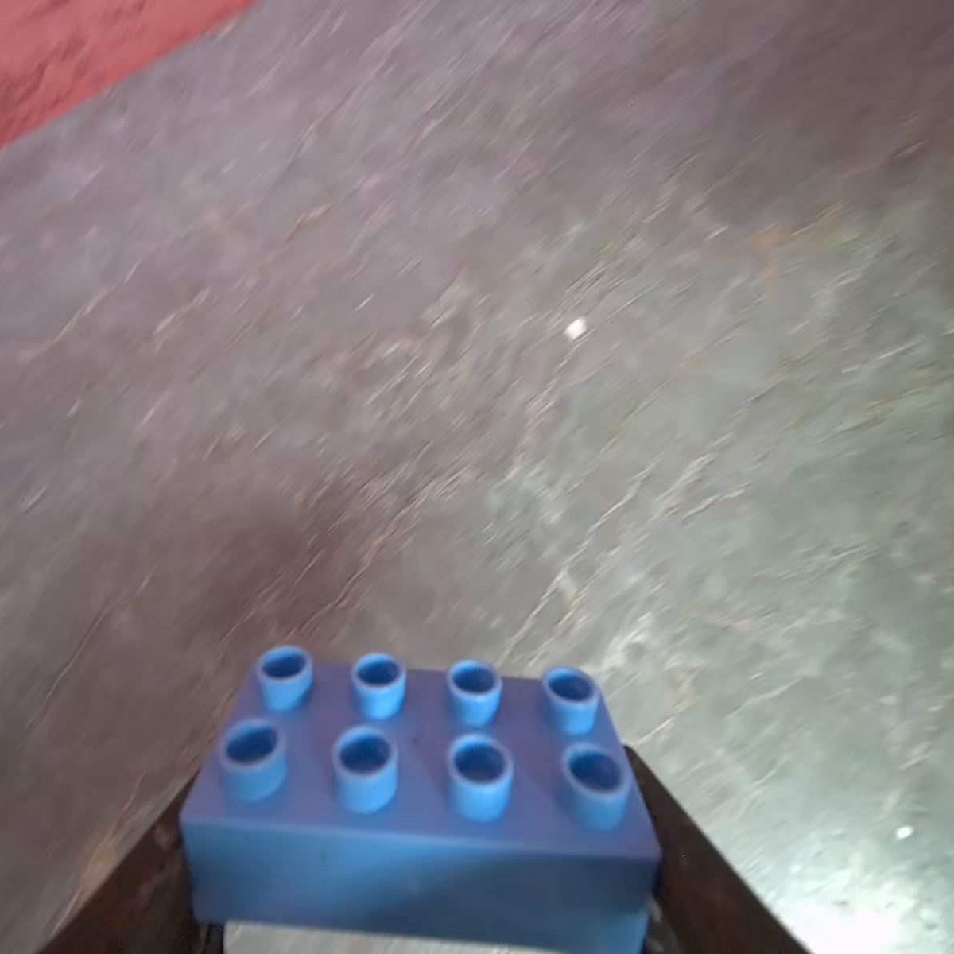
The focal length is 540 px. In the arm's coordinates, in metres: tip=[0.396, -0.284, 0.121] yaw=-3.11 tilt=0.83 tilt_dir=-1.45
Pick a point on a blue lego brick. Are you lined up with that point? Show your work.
Blue lego brick: at (536, 879)
Spot straight below the gripper: (416, 775)
Error right in the picture ≈ 0.017 m
Error up in the picture ≈ -0.009 m
Picture right, in the arm's axes = (cos(yaw), sin(yaw)) = (cos(-3.11), sin(-3.11)) = (-1.000, -0.032)
Picture up, in the arm's axes = (-sin(yaw), cos(yaw)) = (0.032, -1.000)
Move = error right · picture right + error up · picture up = 0.017 · (-1.000, -0.032) + (-0.009) · (0.032, -1.000) = (-0.017, 0.008) m
New position = tip + move = (0.396, -0.284) + (-0.017, 0.008) = (0.379, -0.276) m
Length of the move = √((-0.017)² + 0.008²) = 0.019 m
Lined up (within 0.02 m)? 0.019 < 0.02, so yes
